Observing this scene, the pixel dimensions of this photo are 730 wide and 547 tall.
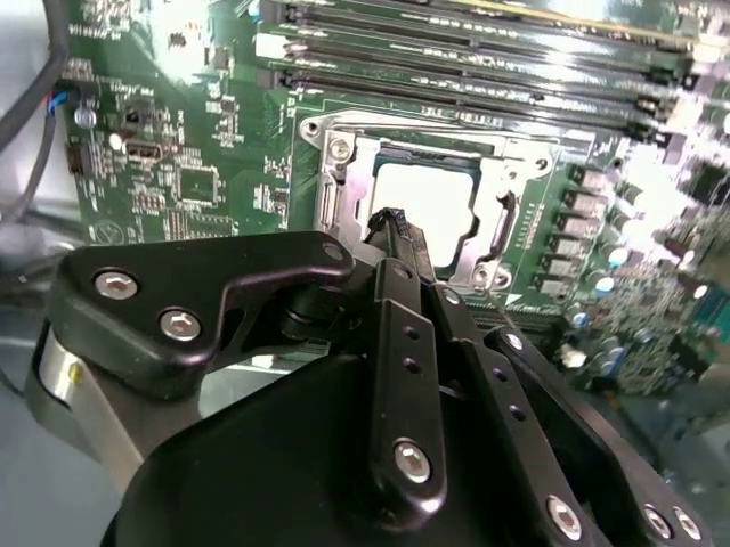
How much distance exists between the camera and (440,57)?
0.164 meters

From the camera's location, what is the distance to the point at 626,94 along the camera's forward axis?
0.171 meters

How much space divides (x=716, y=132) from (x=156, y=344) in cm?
21.9

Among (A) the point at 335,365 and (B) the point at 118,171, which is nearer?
(A) the point at 335,365

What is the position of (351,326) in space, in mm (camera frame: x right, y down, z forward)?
(-3, 15, 117)

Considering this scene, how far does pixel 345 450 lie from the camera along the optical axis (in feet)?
0.232

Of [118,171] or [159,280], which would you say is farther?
[118,171]

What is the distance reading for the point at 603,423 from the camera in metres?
0.105

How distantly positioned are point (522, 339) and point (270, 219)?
11.9cm

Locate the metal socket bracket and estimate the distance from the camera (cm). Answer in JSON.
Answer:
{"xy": [332, 154], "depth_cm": 17.9}

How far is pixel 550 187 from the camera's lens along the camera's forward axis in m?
0.192

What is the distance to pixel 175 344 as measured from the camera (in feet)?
0.227

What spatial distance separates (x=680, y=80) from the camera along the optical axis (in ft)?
0.529

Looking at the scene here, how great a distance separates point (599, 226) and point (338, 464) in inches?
7.06

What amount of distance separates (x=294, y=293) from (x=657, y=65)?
15.9cm

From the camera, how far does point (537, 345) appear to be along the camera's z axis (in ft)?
0.748

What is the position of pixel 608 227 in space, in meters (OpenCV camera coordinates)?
(0.110, -0.019, 0.202)

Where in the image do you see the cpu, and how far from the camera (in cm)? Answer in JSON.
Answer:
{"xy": [428, 199], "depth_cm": 18.6}

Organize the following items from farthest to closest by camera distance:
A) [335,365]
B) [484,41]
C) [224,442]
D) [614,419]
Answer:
[614,419], [484,41], [335,365], [224,442]
